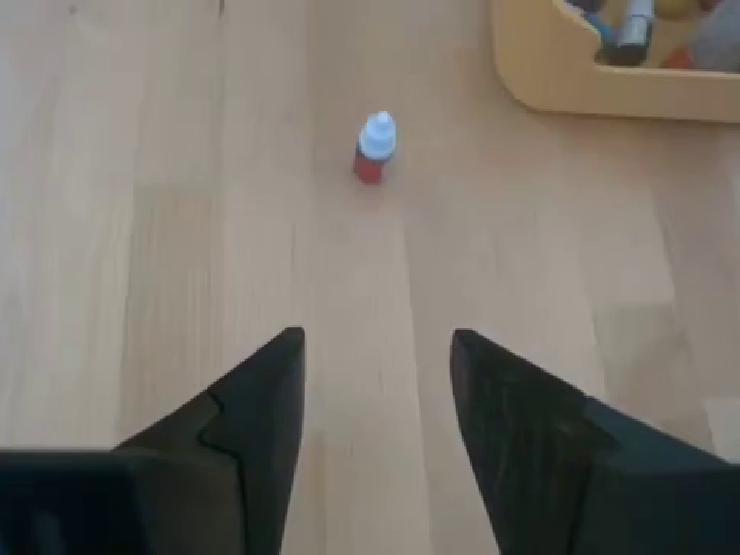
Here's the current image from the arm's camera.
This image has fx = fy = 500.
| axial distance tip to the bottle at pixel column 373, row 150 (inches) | 5.8 |
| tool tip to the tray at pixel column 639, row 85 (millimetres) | 218 |
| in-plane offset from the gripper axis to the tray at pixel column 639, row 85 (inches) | right: 5.4 and up: 2.3 |
